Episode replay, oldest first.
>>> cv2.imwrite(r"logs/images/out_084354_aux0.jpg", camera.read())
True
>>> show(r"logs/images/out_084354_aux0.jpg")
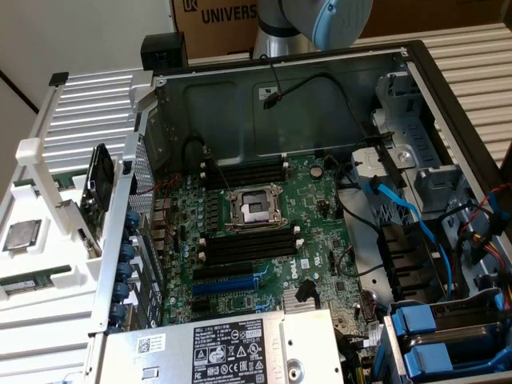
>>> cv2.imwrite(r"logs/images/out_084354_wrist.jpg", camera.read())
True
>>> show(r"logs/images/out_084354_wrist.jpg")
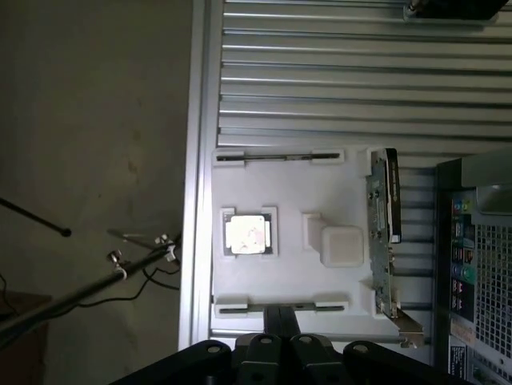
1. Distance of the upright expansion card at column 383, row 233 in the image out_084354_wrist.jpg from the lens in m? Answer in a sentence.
Seen from the camera, the upright expansion card at column 383, row 233 in the image out_084354_wrist.jpg lies at a depth of 0.299 m.
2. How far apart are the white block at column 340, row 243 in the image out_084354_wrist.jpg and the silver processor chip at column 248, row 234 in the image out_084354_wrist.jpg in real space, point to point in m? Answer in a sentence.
The silver processor chip at column 248, row 234 in the image out_084354_wrist.jpg lies at a distance from the white block at column 340, row 243 in the image out_084354_wrist.jpg of about 0.147 m.
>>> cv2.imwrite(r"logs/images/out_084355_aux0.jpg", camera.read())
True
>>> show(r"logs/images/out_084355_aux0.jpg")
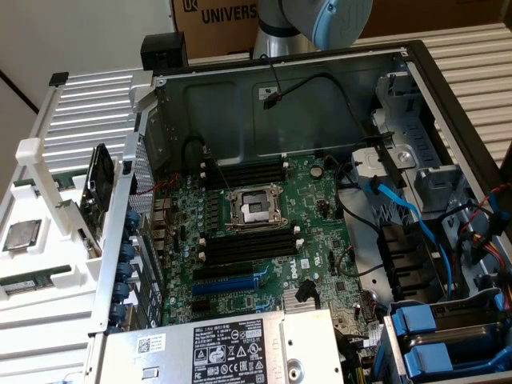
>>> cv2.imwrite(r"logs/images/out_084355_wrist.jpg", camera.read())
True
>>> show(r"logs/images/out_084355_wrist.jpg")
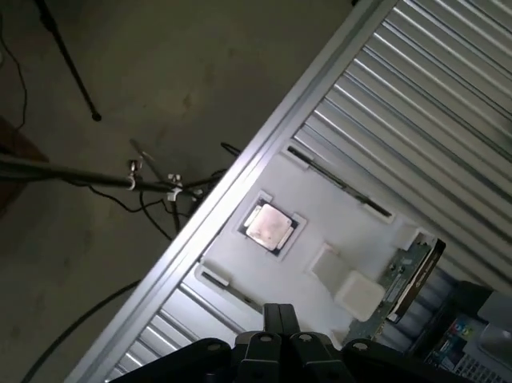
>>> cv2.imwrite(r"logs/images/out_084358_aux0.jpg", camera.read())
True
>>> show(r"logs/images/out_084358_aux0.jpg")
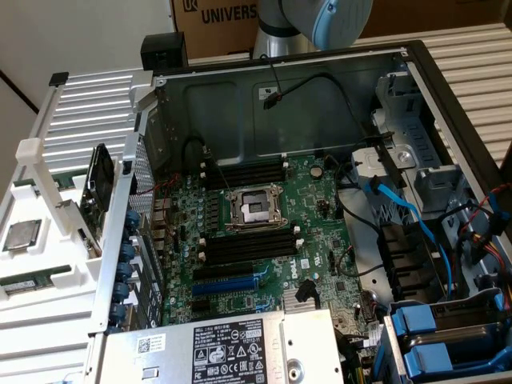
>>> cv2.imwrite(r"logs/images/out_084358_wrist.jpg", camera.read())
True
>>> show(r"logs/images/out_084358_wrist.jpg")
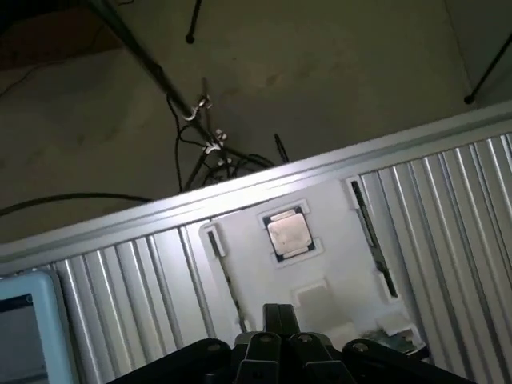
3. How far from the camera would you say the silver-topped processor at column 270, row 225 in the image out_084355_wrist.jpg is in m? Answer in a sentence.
The range from the camera to the silver-topped processor at column 270, row 225 in the image out_084355_wrist.jpg is 0.351 m.
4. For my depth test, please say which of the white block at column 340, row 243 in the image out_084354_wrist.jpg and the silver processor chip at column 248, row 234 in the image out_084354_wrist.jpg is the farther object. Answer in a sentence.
Of the white block at column 340, row 243 in the image out_084354_wrist.jpg and the silver processor chip at column 248, row 234 in the image out_084354_wrist.jpg, the more distant from the viewpoint is the silver processor chip.
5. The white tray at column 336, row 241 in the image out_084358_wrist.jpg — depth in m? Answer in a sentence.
The white tray at column 336, row 241 in the image out_084358_wrist.jpg is at a depth of 0.364 m.
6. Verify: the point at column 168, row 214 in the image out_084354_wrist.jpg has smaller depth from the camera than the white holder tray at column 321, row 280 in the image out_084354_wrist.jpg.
No.
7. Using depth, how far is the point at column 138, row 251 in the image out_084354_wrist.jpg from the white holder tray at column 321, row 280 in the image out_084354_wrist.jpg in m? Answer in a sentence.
Measured point to point, the point at column 138, row 251 in the image out_084354_wrist.jpg and the white holder tray at column 321, row 280 in the image out_084354_wrist.jpg are 1.051 m apart.
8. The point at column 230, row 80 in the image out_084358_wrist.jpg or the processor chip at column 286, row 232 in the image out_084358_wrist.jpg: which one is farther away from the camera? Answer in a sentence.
Given the point at column 230, row 80 in the image out_084358_wrist.jpg and the processor chip at column 286, row 232 in the image out_084358_wrist.jpg, the farther one from the lens is the point at column 230, row 80 in the image out_084358_wrist.jpg.
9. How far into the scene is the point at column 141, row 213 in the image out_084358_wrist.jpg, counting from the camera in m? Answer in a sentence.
The estimated depth of the point at column 141, row 213 in the image out_084358_wrist.jpg from the camera is 0.376 m.
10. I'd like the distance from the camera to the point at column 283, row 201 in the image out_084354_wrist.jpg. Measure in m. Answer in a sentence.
The point at column 283, row 201 in the image out_084354_wrist.jpg is at a depth of 0.364 m.
